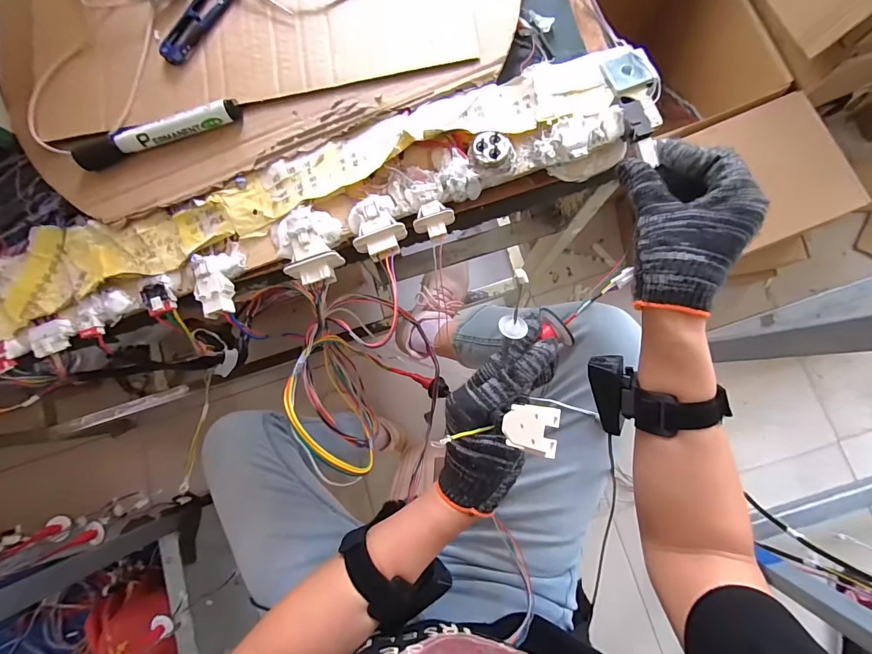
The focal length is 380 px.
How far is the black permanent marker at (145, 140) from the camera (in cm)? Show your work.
Opposite edges: (74, 161), (240, 106)
Real size across the view ≈ 14.5 cm
Size in pixels = √((240 - 74)² + (161 - 106)²) = 175 px
Depth = focal length × real size / size in pixels = 380 × 14.5 / 175 = 31.5 cm
